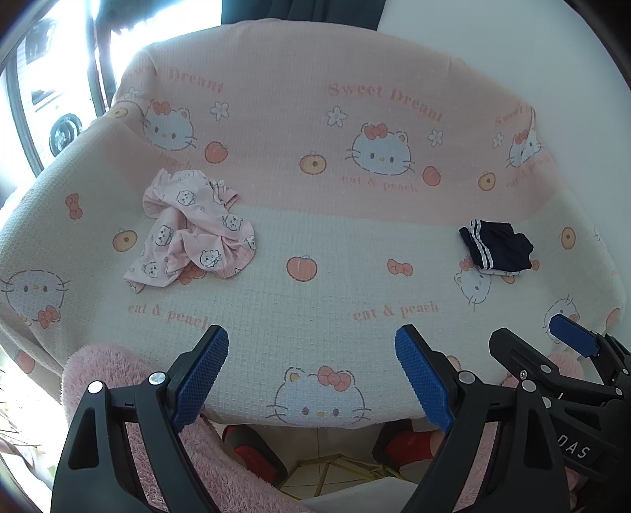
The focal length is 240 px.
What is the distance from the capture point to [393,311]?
0.37 m

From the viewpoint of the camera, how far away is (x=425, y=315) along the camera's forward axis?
36.6 cm

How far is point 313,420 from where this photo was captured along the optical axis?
0.26m

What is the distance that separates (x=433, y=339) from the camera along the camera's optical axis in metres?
0.34

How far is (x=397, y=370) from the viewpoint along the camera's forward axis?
309mm

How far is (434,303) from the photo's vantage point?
1.249 feet

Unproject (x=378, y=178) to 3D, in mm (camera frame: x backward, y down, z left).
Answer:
(-544, -201, -160)

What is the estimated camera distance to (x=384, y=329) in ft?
1.13

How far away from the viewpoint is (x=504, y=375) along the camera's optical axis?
292 millimetres

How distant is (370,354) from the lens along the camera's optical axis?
0.32 metres
